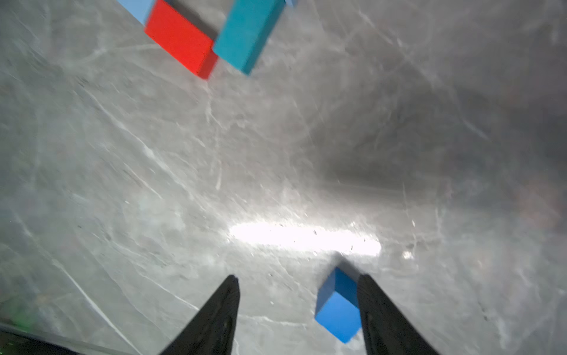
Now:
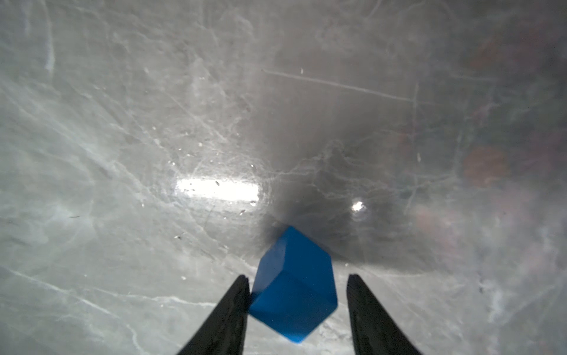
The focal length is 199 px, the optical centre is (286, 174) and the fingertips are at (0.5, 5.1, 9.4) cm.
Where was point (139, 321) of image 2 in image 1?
[241, 335]
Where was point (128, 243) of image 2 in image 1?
[241, 279]
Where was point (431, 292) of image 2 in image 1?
[445, 318]
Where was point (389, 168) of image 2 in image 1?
[396, 230]
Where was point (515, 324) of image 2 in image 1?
[526, 350]
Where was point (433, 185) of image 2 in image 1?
[427, 240]
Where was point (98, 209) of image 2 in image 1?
[228, 258]
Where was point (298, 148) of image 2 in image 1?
[340, 220]
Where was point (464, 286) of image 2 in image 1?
[470, 314]
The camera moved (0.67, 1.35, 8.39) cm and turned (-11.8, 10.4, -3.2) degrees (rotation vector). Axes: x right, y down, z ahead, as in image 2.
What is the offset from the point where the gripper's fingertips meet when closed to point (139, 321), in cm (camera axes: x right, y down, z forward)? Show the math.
Match in image 1: (241, 335)
Lens distortion: small
Without the rotation = (241, 335) rotated by (11.8, -10.4, 3.2) degrees = (202, 280)
Disparity in x = 202 - 139 = 63 px
Pixels from centre = 202 - 286 = -84 px
Depth = (focal length × move right - pixels from centre × move ahead) / disparity = (199 × 0.67 - (-84) × 8.39) / 63 = (133.33 - (-704.76)) / 63 = 838.09 / 63 = 13.3 cm
Right of the camera ≈ -9.9 cm
Down from the camera ≈ 9.2 cm
From the fingertips = (right, down, depth) - fingertips = (-9.9, 9.2, 13.3) - (0.5, 5.1, 9.4) = (-10.4, 4.1, 3.9) cm
Between the fingers? no
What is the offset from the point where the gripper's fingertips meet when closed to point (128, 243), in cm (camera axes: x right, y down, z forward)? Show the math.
Match in image 1: (241, 279)
Lens distortion: small
Without the rotation = (241, 279) rotated by (11.8, -10.4, 3.2) degrees = (202, 232)
Disparity in x = 202 - 128 = 74 px
Pixels from centre = 202 - 286 = -84 px
Depth = (focal length × move right - pixels from centre × move ahead) / disparity = (199 × 0.67 - (-84) × 8.39) / 74 = (133.33 - (-704.76)) / 74 = 838.09 / 74 = 11.3 cm
Right of the camera ≈ -9.1 cm
Down from the camera ≈ 3.7 cm
From the fingertips = (right, down, depth) - fingertips = (-9.1, 3.7, 11.3) - (0.5, 5.1, 9.4) = (-9.6, -1.4, 1.9) cm
Between the fingers? no
